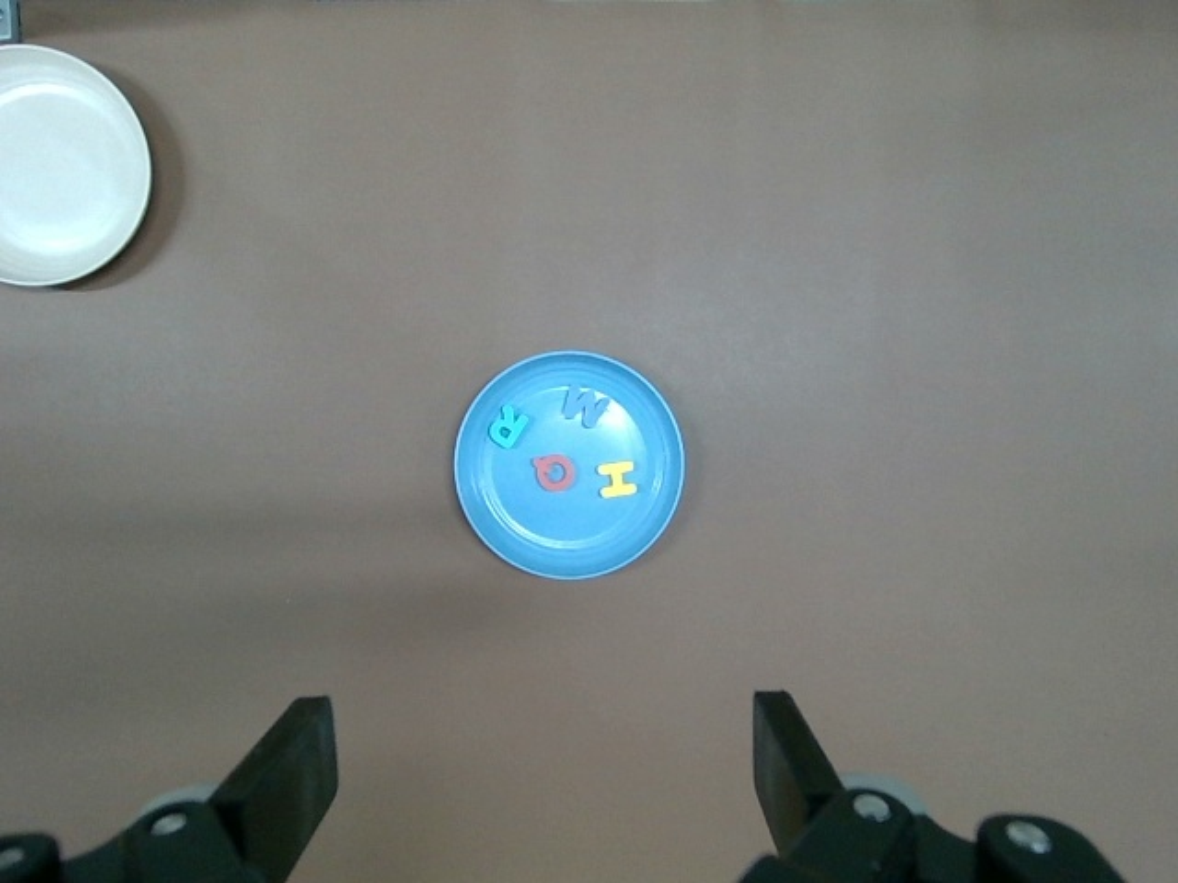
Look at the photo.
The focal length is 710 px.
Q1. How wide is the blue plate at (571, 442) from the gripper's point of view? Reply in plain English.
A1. The blue plate at (571, 442): about 19.7 cm.

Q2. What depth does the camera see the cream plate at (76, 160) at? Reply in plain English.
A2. That's 61.3 cm.

